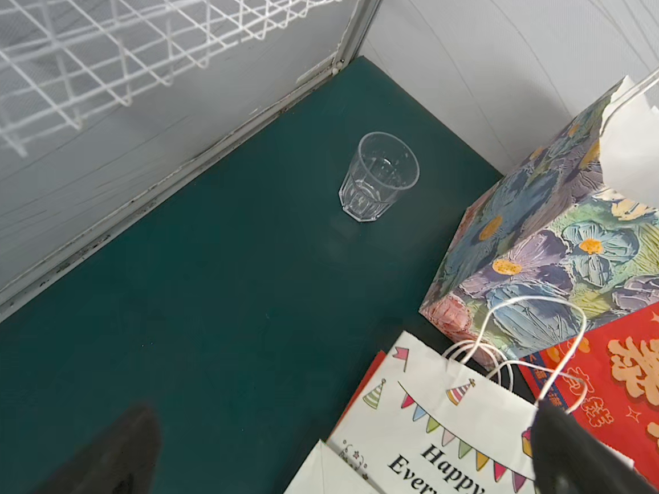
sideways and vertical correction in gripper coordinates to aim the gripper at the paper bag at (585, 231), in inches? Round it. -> Right by 8in / down by 3in
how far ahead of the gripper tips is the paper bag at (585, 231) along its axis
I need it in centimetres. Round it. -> 21cm
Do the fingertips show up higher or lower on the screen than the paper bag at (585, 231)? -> Lower
